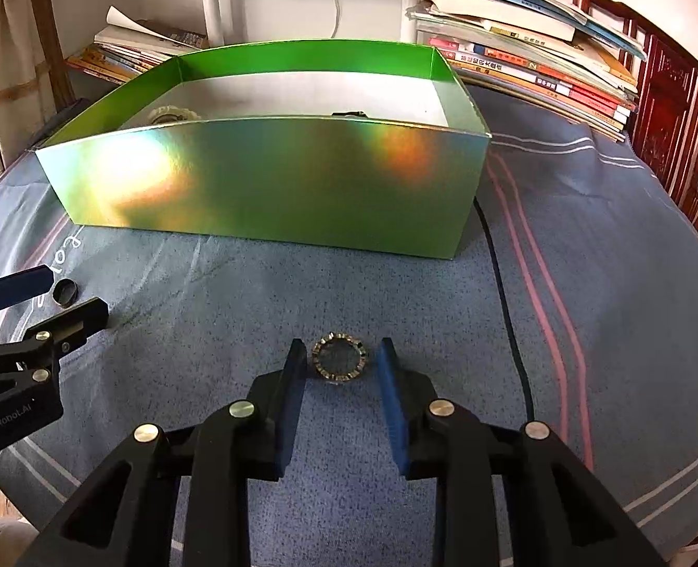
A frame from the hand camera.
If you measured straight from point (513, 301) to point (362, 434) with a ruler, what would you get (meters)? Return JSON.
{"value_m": 0.098}
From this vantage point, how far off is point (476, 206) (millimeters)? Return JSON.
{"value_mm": 188}
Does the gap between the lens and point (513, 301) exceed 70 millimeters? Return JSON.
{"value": true}
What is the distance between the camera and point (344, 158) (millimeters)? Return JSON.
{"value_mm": 121}
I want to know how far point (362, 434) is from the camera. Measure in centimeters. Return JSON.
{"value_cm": 11.1}
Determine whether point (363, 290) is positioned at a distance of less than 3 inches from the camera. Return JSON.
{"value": false}
